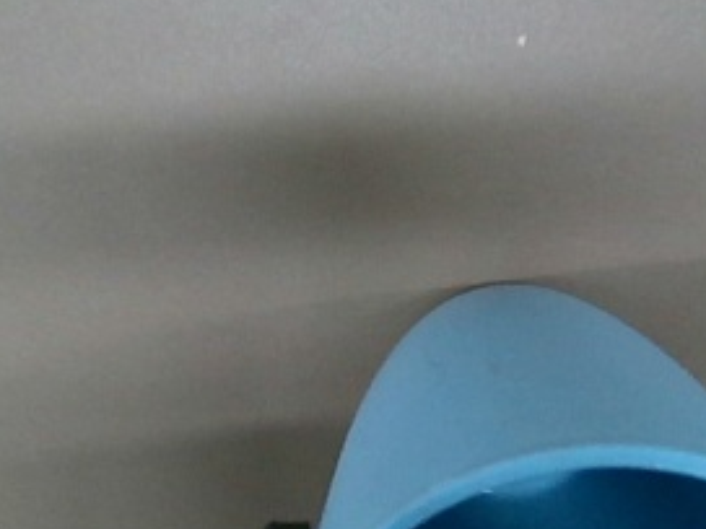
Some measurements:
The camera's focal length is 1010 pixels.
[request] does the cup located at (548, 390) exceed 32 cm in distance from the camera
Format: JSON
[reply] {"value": false}
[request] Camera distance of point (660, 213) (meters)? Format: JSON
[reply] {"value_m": 0.21}
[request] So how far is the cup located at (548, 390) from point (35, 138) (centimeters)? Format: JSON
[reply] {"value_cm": 12}
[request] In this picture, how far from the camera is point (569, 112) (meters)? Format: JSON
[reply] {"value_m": 0.20}
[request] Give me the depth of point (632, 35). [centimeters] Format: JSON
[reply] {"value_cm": 19}
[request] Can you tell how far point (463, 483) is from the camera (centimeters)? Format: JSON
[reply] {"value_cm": 12}
